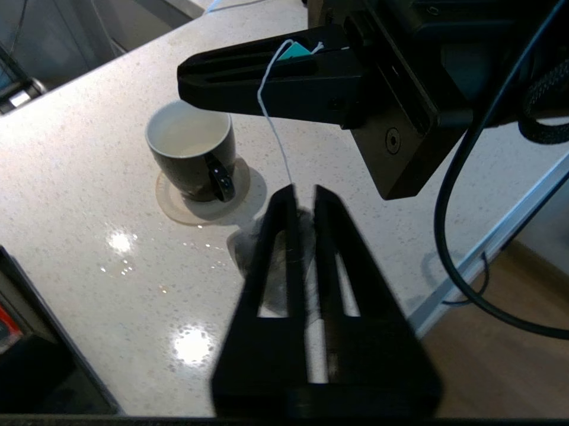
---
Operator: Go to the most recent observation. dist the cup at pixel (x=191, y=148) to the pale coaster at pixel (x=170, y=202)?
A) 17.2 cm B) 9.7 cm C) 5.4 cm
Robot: B) 9.7 cm
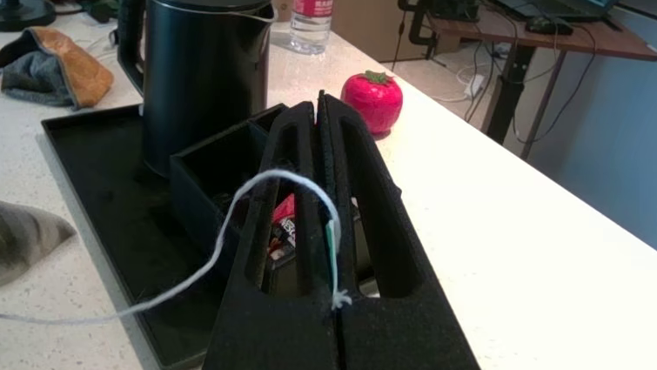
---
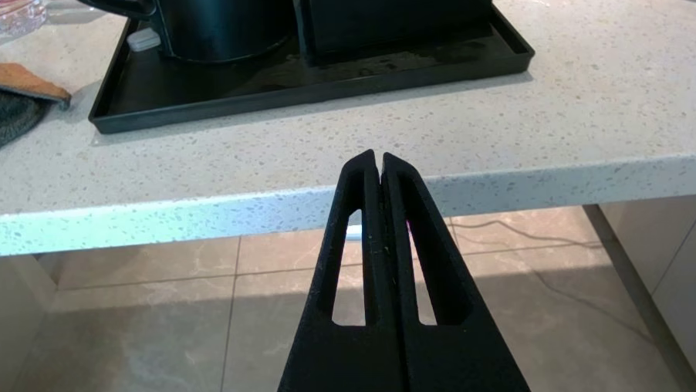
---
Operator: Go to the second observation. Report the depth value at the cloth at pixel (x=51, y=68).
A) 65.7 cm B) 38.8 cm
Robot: A) 65.7 cm
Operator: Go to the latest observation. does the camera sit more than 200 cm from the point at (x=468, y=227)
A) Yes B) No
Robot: B) No
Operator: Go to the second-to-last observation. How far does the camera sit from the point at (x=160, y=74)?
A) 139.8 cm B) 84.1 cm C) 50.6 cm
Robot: C) 50.6 cm
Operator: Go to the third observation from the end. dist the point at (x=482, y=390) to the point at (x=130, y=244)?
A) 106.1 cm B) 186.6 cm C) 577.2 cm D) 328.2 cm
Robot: A) 106.1 cm
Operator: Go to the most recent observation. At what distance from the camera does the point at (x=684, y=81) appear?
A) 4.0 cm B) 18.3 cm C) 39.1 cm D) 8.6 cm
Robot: C) 39.1 cm
